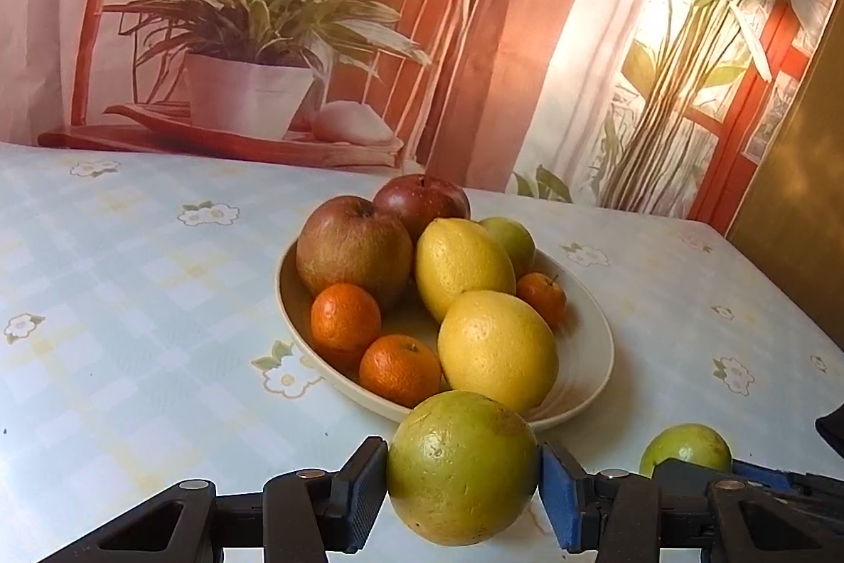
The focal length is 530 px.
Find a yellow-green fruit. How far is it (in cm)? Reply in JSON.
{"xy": [464, 466], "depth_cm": 13.0}
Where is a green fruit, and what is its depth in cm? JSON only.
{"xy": [697, 444], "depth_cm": 22.0}
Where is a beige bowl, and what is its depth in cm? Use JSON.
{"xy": [583, 338], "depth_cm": 31.8}
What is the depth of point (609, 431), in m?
0.28
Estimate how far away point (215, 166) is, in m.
0.41
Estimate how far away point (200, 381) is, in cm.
23.2
